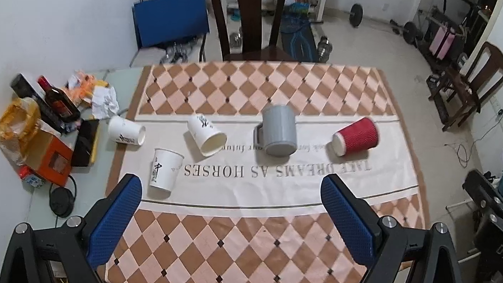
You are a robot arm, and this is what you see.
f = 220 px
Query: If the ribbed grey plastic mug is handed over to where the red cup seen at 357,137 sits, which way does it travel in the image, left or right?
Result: right
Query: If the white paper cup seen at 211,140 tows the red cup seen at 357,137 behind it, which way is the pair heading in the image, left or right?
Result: left
